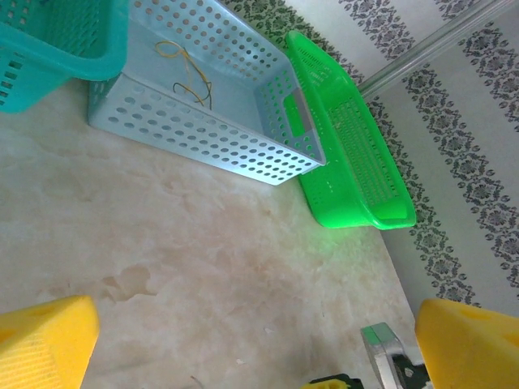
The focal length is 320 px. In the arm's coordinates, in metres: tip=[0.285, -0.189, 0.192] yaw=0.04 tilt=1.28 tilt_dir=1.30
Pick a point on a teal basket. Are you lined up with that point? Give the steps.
Teal basket: at (82, 49)
Going straight down, the gripper lands at: (42, 385)
Offset right in the image ≈ -0.078 m, ignoring height (the point only appears right of the landing spot because of the viewpoint)
Offset up in the image ≈ 0.190 m
Image right, in the arm's axes = (cos(yaw), sin(yaw)) = (cos(0.04), sin(0.04)) = (0.999, 0.040)
Image up, in the arm's axes = (-sin(yaw), cos(yaw)) = (-0.040, 0.999)
Move = offset right × image right + offset up × image up = -0.078 × (0.999, 0.040) + 0.190 × (-0.040, 0.999) = (-0.086, 0.187) m
New position = tip + move = (0.285, -0.189) + (-0.086, 0.187) = (0.199, -0.002) m
Distance to move = √((-0.086)² + 0.187²) = 0.206 m
Lined up (within 0.02 m)? 0.206 ≥ 0.02, so no
